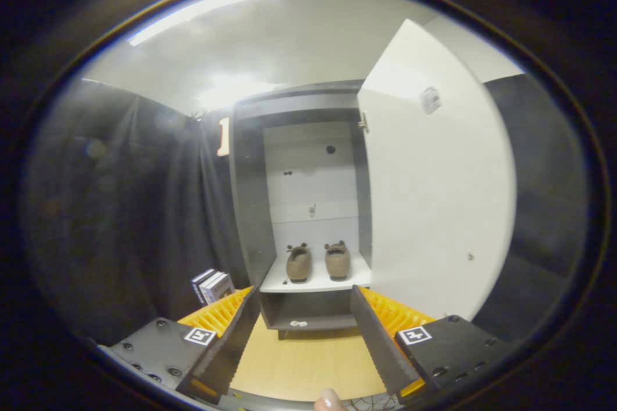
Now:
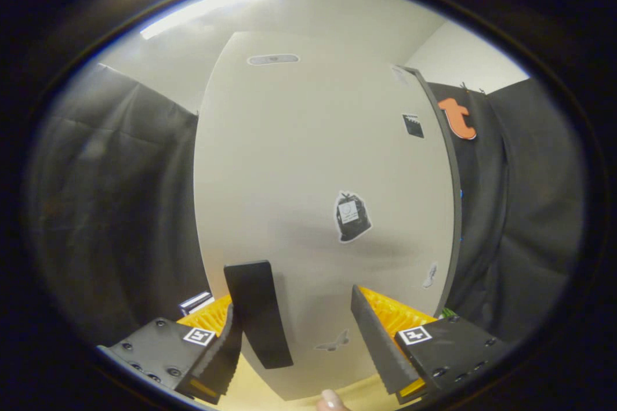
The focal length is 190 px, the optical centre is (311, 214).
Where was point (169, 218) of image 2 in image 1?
[176, 210]
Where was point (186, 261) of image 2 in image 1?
[192, 244]
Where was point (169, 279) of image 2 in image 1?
[179, 261]
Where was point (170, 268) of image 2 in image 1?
[180, 251]
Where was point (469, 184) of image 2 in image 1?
hidden
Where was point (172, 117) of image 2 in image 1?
[171, 121]
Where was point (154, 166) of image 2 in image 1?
[160, 167]
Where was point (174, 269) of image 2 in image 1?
[183, 251]
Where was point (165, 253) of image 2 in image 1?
[175, 238]
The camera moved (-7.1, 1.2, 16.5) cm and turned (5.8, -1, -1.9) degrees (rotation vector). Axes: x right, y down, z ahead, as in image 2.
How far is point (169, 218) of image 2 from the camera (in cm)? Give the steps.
In image 1: (176, 210)
Lens distortion: too large to triangulate
Depth ≈ 64.7 cm
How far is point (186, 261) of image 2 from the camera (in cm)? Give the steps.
In image 1: (192, 244)
Lens distortion: too large to triangulate
Depth ≈ 70.3 cm
